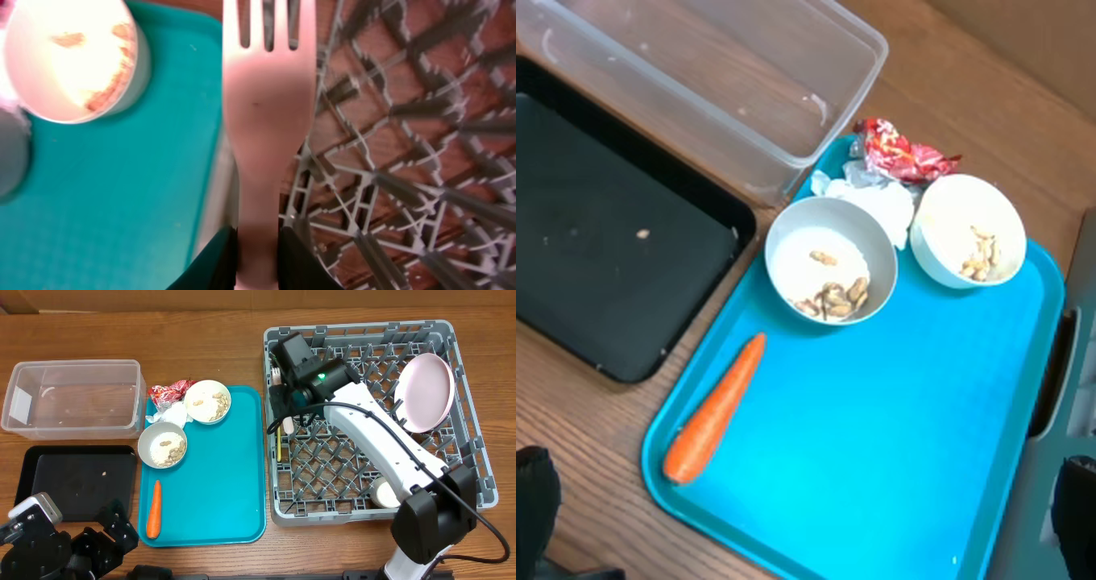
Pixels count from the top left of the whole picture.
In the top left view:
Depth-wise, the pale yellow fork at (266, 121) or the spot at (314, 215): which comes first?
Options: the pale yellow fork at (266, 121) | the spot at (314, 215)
the pale yellow fork at (266, 121)
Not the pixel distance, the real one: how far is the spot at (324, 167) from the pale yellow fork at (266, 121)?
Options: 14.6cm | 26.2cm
14.6cm
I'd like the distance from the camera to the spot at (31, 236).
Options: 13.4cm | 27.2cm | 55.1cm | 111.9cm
27.2cm
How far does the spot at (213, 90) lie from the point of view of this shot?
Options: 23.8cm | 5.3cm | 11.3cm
23.8cm
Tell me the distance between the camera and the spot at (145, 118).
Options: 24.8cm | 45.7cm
24.8cm
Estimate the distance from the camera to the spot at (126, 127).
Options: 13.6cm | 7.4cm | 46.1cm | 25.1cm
25.1cm
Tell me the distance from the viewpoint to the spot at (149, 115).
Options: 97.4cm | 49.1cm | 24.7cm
24.7cm
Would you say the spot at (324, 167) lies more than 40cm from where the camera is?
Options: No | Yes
No
